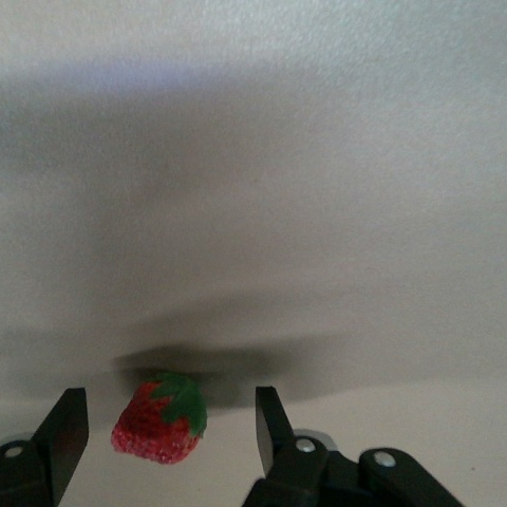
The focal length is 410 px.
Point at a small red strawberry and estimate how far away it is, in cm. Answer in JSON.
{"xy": [161, 425], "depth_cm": 14.5}
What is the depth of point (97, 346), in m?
0.16
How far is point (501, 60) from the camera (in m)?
0.11
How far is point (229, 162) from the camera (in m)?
0.13
